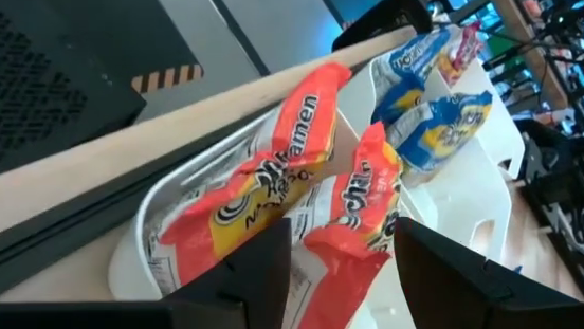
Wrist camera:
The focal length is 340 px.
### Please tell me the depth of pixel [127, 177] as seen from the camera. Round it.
The camera is separated from pixel [127, 177] by 18 cm.

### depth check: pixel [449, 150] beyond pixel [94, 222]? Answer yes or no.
Yes.

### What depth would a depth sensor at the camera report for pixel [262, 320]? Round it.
Relative to the camera, pixel [262, 320] sits at a depth of 7 cm.

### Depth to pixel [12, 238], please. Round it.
Measured from the camera, pixel [12, 238] is 14 cm away.

